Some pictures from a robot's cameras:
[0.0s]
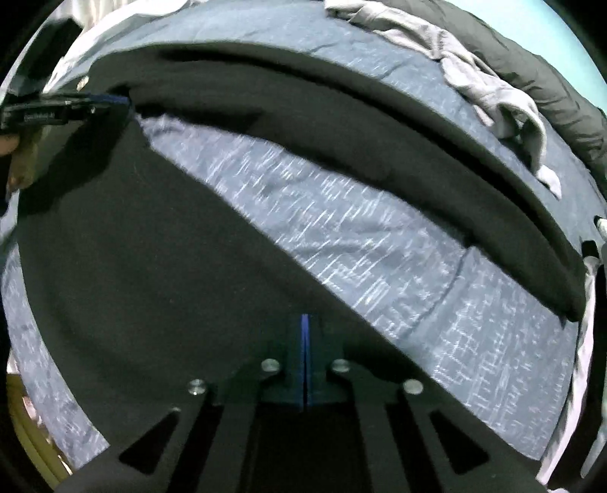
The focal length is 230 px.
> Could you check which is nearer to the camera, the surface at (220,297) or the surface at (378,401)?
The closer one is the surface at (378,401).
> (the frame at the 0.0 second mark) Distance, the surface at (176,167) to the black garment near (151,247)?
I'd say 7.2 centimetres.
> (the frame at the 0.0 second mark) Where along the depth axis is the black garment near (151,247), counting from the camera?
13.3 centimetres or so.
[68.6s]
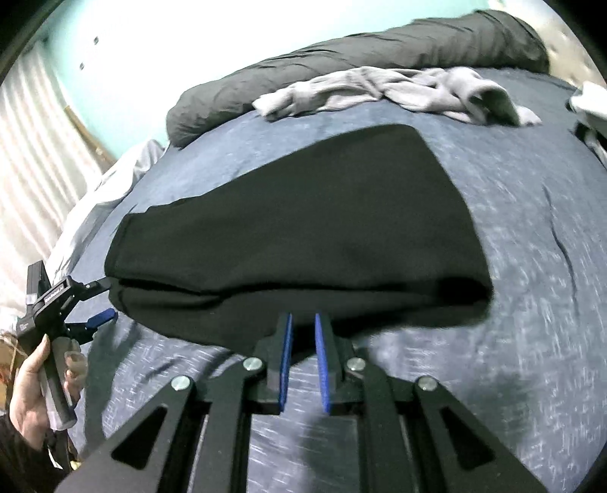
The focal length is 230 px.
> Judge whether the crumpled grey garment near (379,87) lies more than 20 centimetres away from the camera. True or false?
True
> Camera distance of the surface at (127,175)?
Its depth is about 91.7 centimetres.
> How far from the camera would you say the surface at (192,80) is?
Its depth is about 89.4 centimetres.
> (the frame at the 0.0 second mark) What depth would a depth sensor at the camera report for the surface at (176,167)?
About 15.9 centimetres from the camera.
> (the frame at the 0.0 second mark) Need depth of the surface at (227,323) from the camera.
Estimated at 12.2 centimetres.
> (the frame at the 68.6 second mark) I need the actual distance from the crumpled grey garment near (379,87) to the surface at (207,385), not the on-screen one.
The distance is about 58.9 centimetres.
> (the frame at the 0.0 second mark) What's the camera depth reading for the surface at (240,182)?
Roughly 16.1 centimetres.
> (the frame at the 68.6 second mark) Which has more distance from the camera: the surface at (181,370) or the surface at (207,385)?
The surface at (181,370) is further away.
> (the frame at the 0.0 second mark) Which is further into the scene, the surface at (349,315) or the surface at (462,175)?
The more distant is the surface at (462,175).
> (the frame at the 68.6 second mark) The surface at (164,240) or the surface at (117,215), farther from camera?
The surface at (117,215), it's more distant.
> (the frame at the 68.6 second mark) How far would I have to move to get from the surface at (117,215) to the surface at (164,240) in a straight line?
That's roughly 73.1 centimetres.
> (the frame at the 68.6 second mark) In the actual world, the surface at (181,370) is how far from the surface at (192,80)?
Just about 140.2 centimetres.
